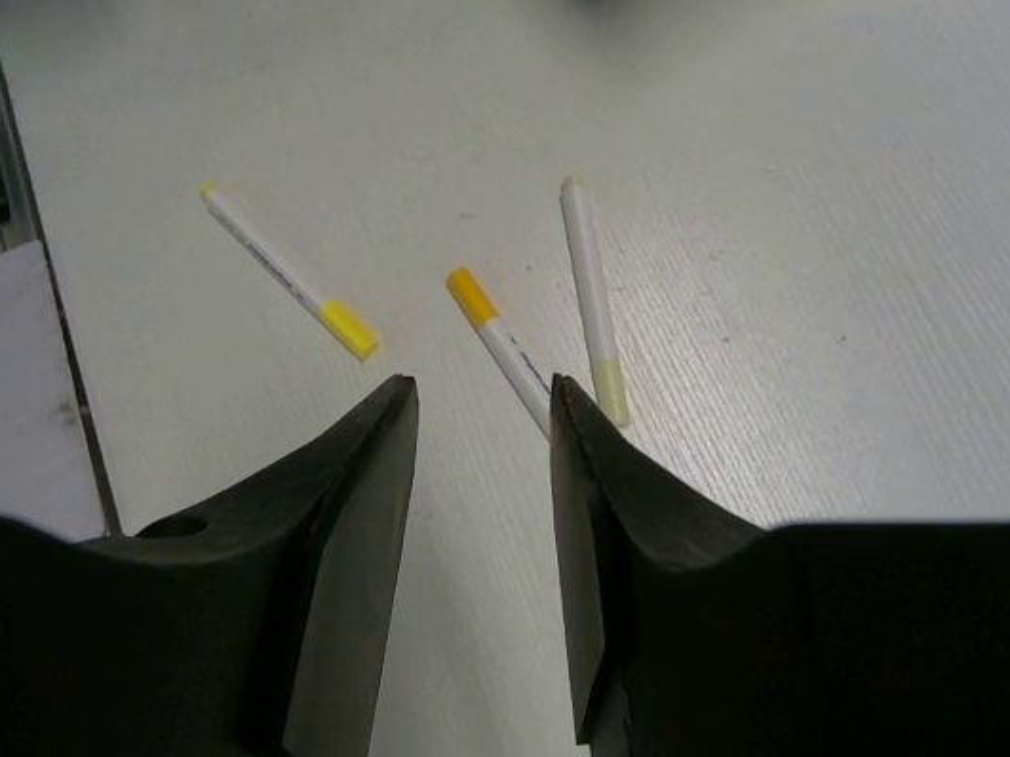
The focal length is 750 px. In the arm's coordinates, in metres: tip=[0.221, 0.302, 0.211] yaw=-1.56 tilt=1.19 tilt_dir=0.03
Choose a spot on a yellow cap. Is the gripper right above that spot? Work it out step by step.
Yellow cap: pixel (472, 301)
Going straight down, the gripper lands at: (520, 476)
Offset right in the picture ~ -0.023 m
Offset up in the picture ~ 0.079 m
Picture right, in the arm's axes = (cos(yaw), sin(yaw)) = (cos(-1.56), sin(-1.56)) = (0.011, -1.000)
Picture up, in the arm's axes = (-sin(yaw), cos(yaw)) = (1.000, 0.011)
Move = offset right * picture right + offset up * picture up = -0.023 * (0.011, -1.000) + 0.079 * (1.000, 0.011) = (0.079, 0.024) m
Target = tip + move = (0.221, 0.302) + (0.079, 0.024) = (0.300, 0.326) m
Distance to move = sqrt(0.079**2 + 0.024**2) = 0.083 m
Lined up (within 0.02 m)? 0.083 >= 0.02, so no
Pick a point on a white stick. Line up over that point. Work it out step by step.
White stick: pixel (575, 200)
Going straight down, the gripper lands at: (520, 476)
Offset right in the picture ~ 0.025 m
Offset up in the picture ~ 0.131 m
Picture right, in the arm's axes = (cos(yaw), sin(yaw)) = (cos(-1.56), sin(-1.56)) = (0.011, -1.000)
Picture up, in the arm's axes = (-sin(yaw), cos(yaw)) = (1.000, 0.011)
Move = offset right * picture right + offset up * picture up = 0.025 * (0.011, -1.000) + 0.131 * (1.000, 0.011) = (0.131, -0.024) m
Target = tip + move = (0.221, 0.302) + (0.131, -0.024) = (0.352, 0.278) m
Distance to move = sqrt(0.131**2 + (-0.024)**2) = 0.133 m
Already lined up (within 0.02 m)? 0.133 >= 0.02, so no
